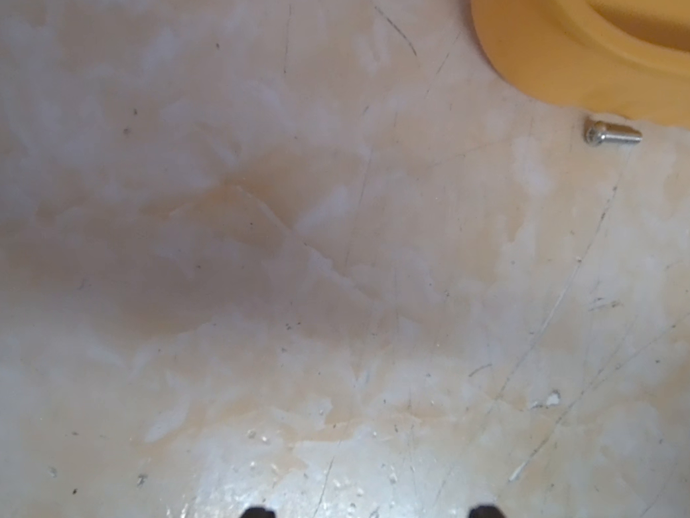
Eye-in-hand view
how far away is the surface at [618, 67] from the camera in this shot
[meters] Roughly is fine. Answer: Depth: 0.13 m.
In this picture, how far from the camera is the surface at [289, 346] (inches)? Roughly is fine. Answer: Its depth is about 7 in.
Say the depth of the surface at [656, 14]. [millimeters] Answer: 190 mm, roughly.
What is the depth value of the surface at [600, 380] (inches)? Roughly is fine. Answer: Roughly 7 in from the viewpoint.
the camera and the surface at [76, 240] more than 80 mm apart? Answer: Yes.
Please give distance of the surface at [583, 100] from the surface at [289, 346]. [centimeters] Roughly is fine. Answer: Somewhere around 14 cm.
